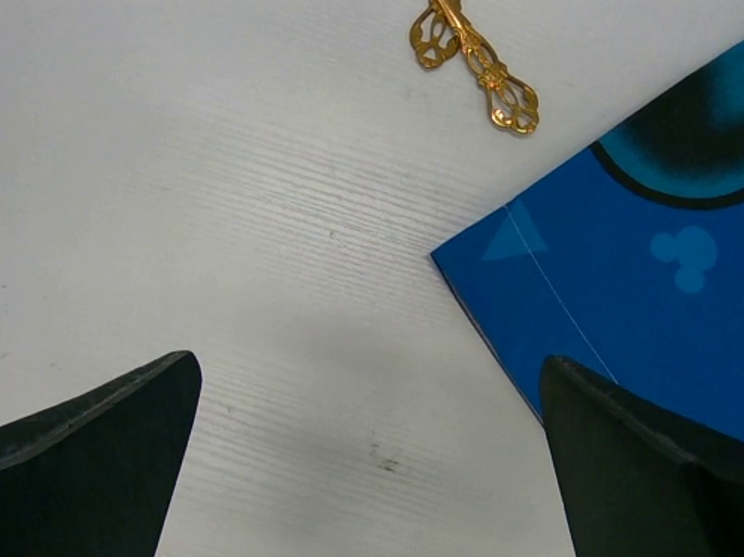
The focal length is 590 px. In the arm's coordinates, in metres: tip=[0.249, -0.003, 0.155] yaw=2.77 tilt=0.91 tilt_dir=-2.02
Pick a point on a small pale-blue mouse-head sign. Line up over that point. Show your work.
Small pale-blue mouse-head sign: at (688, 255)
Spot straight below the gripper: (352, 340)
Error right in the image: about 0.173 m
Error up in the image: about 0.045 m
Image right, in the arm's axes = (cos(yaw), sin(yaw)) = (cos(2.77), sin(2.77)) = (-0.932, 0.363)
Image up, in the arm's axes = (-sin(yaw), cos(yaw)) = (-0.363, -0.932)
Move = error right * image right + error up * image up = 0.173 * (-0.932, 0.363) + 0.045 * (-0.363, -0.932) = (-0.178, 0.021) m
New position = tip + move = (0.249, -0.003) + (-0.178, 0.021) = (0.071, 0.018) m
Distance to move = sqrt((-0.178)^2 + 0.021^2) = 0.179 m
Lined up before moving (within 0.02 m)? 0.179 >= 0.02, so no
